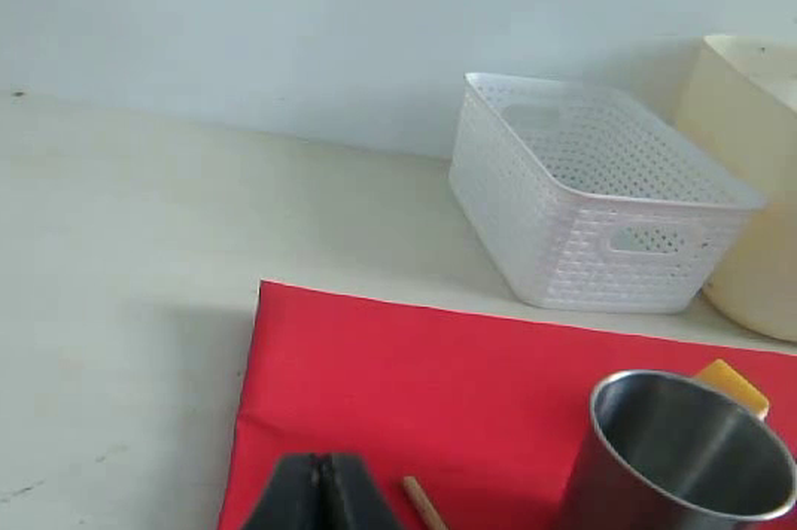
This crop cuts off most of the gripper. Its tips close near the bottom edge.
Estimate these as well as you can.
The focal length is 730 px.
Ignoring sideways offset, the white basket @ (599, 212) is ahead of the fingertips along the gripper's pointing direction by 13 in.
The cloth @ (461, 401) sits 11 in from the gripper's fingertips.
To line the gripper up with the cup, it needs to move 6 in to the right.
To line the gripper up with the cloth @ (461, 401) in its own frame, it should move 3 in to the right and 4 in down.
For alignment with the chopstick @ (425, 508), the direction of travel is right.
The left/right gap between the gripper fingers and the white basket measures 7 in to the right.
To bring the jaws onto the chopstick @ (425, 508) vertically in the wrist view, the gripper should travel 5 in down.
